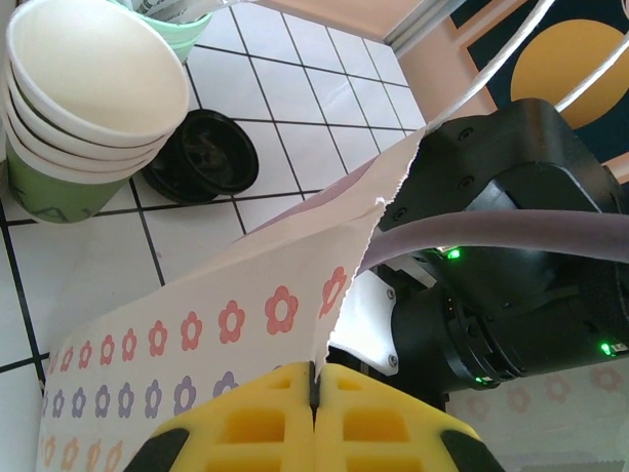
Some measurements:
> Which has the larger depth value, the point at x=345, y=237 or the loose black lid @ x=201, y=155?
The loose black lid @ x=201, y=155 is further away.
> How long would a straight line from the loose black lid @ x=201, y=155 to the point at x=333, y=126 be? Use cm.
I'd say 25.9 centimetres.
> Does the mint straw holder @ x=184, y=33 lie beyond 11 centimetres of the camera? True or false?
true
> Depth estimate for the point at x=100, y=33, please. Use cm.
I'd estimate 22.3 centimetres.
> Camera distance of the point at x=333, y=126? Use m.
I'd say 0.594 metres.
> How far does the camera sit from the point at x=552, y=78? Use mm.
695 millimetres.
